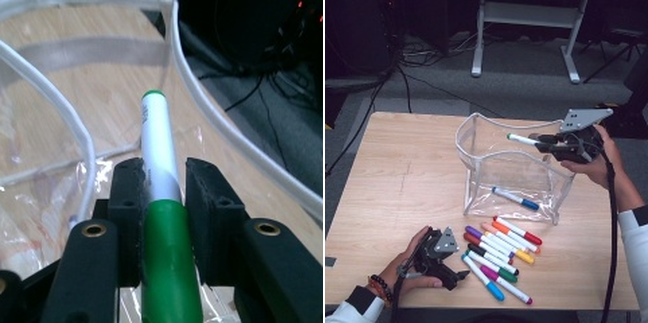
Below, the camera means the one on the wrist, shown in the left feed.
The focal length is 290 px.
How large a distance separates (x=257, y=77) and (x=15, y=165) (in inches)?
69.28

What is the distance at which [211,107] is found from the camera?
0.553 feet

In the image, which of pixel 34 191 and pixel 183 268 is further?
pixel 34 191

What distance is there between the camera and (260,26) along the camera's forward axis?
5.054 feet

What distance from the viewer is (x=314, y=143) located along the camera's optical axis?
1.632 metres

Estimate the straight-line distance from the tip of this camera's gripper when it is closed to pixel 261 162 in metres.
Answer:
0.067

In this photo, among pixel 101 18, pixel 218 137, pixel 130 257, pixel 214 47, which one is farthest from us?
pixel 214 47

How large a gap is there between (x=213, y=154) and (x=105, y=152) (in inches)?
6.26

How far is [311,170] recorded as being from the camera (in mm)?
1505

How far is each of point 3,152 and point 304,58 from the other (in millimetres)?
2003

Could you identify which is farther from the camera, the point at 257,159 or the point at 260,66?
the point at 260,66

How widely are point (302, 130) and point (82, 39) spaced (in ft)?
5.441

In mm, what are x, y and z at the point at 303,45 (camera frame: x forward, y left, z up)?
(1825, -852, 703)

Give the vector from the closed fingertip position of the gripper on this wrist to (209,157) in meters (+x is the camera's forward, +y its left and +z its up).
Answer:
(0.316, -0.068, 0.013)

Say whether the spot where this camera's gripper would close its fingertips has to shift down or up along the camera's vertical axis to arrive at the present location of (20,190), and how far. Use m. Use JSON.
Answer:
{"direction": "down", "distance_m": 0.025}

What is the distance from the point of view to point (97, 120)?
40.4cm

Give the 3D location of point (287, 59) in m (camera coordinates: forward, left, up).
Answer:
(1.826, -0.757, 0.615)

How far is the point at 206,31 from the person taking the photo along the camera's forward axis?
5.548 feet

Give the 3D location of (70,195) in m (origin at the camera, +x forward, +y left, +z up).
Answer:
(0.328, 0.104, -0.039)

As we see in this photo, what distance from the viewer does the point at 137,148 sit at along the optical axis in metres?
0.395

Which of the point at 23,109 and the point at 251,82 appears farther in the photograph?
the point at 251,82

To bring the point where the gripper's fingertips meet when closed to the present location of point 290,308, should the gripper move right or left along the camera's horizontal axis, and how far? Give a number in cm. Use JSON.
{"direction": "right", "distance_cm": 2.1}

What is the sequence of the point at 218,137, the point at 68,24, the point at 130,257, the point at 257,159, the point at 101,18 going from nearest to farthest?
1. the point at 130,257
2. the point at 257,159
3. the point at 218,137
4. the point at 68,24
5. the point at 101,18

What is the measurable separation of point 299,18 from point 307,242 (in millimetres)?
1686

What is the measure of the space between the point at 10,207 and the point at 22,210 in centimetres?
1.3

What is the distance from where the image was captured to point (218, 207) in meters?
0.072

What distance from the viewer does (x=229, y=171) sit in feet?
1.396
